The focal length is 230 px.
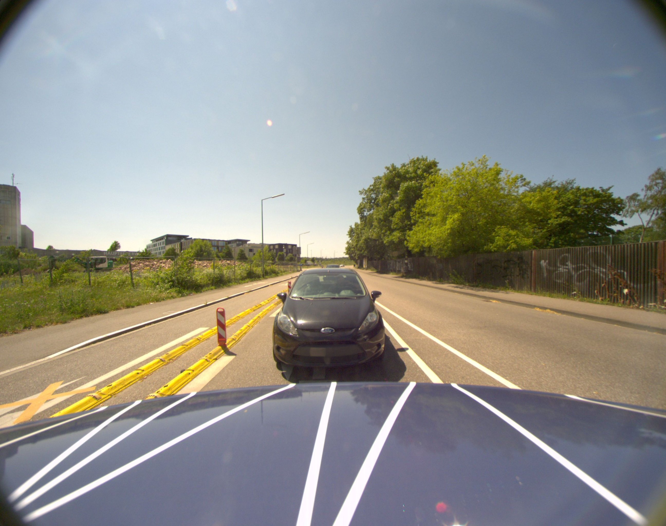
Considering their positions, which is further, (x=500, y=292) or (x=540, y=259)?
(x=500, y=292)

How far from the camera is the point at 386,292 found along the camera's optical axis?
533 inches

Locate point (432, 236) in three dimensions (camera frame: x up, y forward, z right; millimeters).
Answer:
(1738, 14221, 5991)

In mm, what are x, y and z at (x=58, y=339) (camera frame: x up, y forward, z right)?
(-1710, 5407, -6385)

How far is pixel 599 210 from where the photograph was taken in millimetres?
48522

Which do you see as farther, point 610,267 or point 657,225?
point 657,225

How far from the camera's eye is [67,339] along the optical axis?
5.43 metres

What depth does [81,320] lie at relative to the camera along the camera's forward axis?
6.92 meters

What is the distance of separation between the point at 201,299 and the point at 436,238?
43.5ft

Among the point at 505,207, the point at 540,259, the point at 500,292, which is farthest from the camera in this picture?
the point at 505,207

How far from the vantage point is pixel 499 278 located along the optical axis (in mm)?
13027

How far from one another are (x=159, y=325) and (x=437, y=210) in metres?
15.0

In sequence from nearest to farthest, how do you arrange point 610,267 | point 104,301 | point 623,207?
point 610,267 → point 104,301 → point 623,207

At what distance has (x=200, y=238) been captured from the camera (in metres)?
65.3

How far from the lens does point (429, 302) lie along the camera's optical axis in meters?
10.2

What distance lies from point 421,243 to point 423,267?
17.6 ft

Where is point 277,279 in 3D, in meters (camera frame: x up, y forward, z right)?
(-1.50, 24.86, -6.03)

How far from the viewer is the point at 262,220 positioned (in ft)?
79.9

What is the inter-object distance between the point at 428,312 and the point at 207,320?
7270 mm

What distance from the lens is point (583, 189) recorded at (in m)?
45.4

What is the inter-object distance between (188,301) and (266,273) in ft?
54.4

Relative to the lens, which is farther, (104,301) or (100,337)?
(104,301)

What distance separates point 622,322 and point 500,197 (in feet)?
35.9
